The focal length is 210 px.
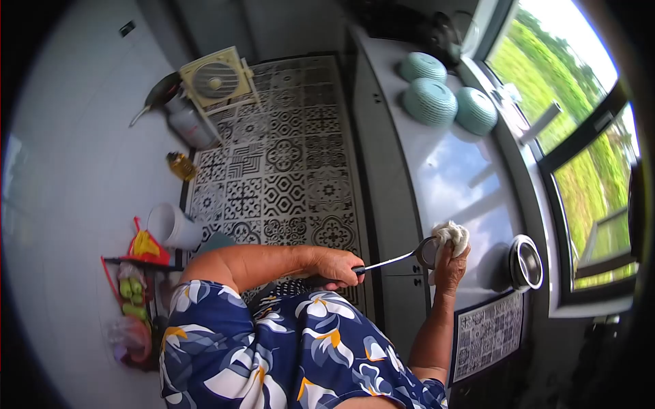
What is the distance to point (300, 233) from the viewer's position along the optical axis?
1.445m

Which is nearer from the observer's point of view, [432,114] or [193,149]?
[432,114]

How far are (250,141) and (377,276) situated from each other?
1.477 metres

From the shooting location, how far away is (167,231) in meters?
1.092

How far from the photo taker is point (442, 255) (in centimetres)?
40.2

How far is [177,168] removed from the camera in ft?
4.694

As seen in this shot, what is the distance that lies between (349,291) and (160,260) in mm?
1187

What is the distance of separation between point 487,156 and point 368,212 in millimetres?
880

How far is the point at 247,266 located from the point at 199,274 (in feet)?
0.266

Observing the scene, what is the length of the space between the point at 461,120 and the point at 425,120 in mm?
198

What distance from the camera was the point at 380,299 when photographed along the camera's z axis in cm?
124.7

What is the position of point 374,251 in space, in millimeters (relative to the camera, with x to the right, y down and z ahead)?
(342, 278, 1353)

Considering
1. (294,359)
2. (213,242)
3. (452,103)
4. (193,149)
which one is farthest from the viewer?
(193,149)

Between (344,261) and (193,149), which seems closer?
(344,261)

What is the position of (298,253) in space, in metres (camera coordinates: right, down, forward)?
(-0.043, 0.076, 0.357)

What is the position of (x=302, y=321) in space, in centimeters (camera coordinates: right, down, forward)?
(-2.7, 14.5, 24.3)

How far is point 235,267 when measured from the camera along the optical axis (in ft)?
0.998

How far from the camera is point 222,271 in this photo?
28.9 cm

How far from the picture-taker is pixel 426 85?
675 millimetres

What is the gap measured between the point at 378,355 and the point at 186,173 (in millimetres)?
1871

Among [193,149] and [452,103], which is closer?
[452,103]

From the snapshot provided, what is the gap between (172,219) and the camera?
3.552 ft

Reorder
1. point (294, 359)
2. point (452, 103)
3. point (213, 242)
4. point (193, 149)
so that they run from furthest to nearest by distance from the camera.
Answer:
point (193, 149), point (213, 242), point (452, 103), point (294, 359)
